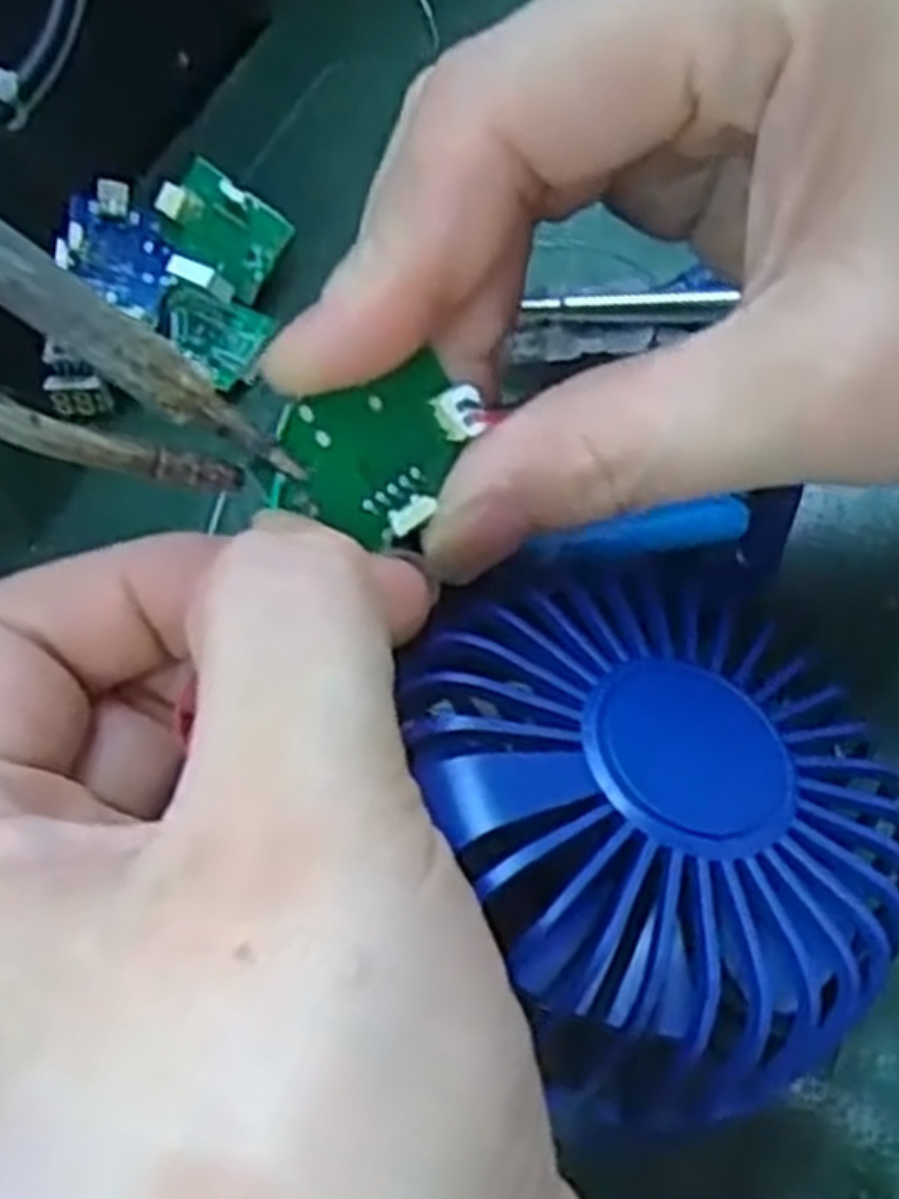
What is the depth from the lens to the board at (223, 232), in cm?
27.9
